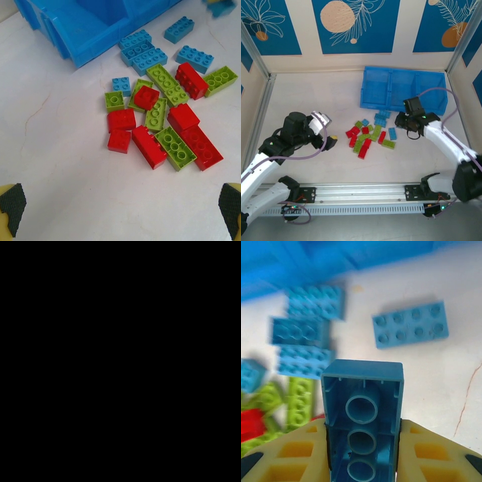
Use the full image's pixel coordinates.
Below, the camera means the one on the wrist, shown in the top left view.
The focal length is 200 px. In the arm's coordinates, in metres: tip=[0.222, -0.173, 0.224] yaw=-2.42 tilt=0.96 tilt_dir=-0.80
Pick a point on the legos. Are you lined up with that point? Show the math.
Legos: at (162, 115)
Where the gripper would land, going straight down: (130, 218)
Gap right in the picture ≈ 0.060 m
Gap up in the picture ≈ 0.158 m
Picture right, in the arm's axes = (cos(yaw), sin(yaw)) = (cos(-2.42), sin(-2.42)) = (-0.751, -0.661)
Picture up, in the arm's axes = (-sin(yaw), cos(yaw)) = (0.661, -0.751)
Move = gap right × picture right + gap up × picture up = 0.060 × (-0.751, -0.661) + 0.158 × (0.661, -0.751) = (0.059, -0.158) m
New position = tip + move = (0.222, -0.173) + (0.059, -0.158) = (0.281, -0.331) m
Distance to move = √(0.059² + (-0.158)²) = 0.169 m
Lined up (within 0.02 m)? 0.169 ≥ 0.02, so no
